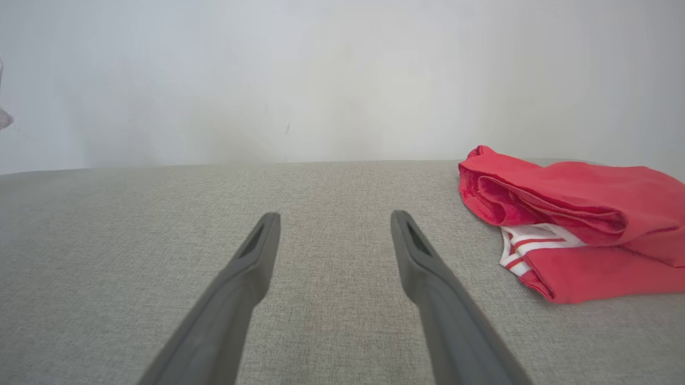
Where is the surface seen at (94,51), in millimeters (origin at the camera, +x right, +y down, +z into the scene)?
(-424, -242, 473)

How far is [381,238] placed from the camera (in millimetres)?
220

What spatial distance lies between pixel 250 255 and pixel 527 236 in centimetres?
19.1

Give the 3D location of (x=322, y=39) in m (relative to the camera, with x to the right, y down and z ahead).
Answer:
(-0.031, -0.236, 0.441)

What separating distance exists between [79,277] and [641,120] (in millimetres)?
774

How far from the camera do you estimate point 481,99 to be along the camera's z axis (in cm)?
46.0

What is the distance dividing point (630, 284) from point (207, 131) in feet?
1.944

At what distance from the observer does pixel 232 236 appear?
230 millimetres

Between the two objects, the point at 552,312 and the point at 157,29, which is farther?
the point at 157,29

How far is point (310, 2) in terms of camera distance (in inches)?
16.53

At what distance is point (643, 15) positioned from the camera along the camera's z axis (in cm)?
38.4

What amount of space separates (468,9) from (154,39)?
49.2 cm

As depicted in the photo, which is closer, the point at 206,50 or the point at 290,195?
the point at 290,195

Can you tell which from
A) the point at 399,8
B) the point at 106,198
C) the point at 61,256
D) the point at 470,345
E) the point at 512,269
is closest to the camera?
the point at 470,345

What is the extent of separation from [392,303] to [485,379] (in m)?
0.118

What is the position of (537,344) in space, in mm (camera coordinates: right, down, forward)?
(107, 83, 142)

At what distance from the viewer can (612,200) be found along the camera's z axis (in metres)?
0.183

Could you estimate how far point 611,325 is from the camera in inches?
5.78

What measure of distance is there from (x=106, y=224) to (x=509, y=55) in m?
0.563

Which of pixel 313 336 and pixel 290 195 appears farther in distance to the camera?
pixel 290 195

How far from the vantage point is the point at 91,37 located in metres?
0.462

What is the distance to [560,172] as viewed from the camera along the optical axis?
0.249 meters

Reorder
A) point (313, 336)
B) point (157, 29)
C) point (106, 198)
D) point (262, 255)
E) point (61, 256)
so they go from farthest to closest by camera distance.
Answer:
point (157, 29), point (106, 198), point (61, 256), point (313, 336), point (262, 255)
